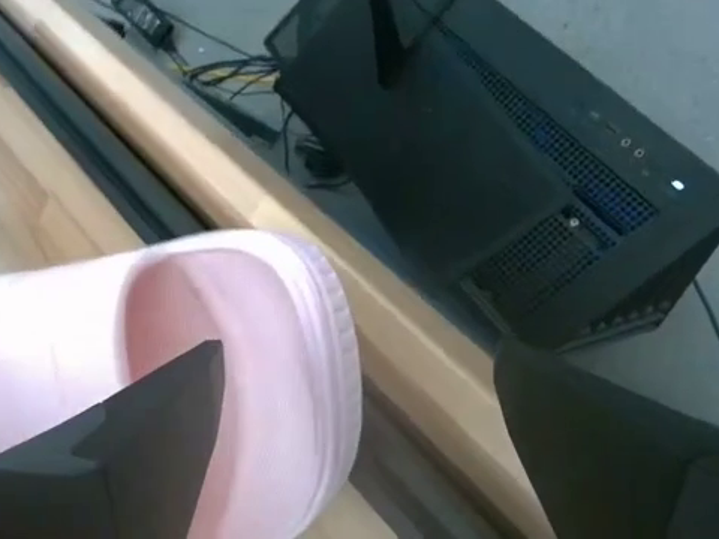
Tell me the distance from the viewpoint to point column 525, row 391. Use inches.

Around 3.8 inches.

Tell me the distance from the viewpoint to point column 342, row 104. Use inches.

Around 23.1 inches.

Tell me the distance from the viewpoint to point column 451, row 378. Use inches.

Around 5.8 inches.

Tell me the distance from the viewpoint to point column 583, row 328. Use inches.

Around 18.7 inches.

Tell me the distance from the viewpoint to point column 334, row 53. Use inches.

Around 23.5 inches.

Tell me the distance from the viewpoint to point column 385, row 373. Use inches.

Around 6.1 inches.

